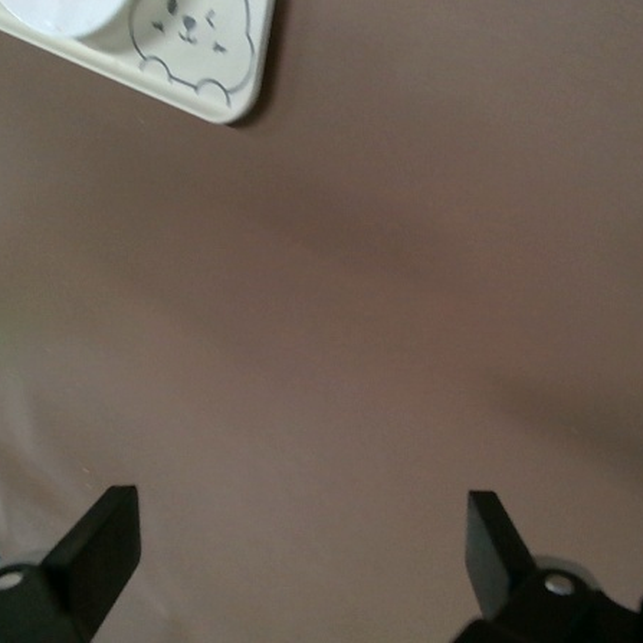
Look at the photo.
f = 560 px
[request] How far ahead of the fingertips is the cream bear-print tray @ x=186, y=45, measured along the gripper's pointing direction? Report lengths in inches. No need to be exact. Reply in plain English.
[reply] 9 inches more.
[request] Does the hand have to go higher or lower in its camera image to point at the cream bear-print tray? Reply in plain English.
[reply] Shift up, then it points at the cream bear-print tray.
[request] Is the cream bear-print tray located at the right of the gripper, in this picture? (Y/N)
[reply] N
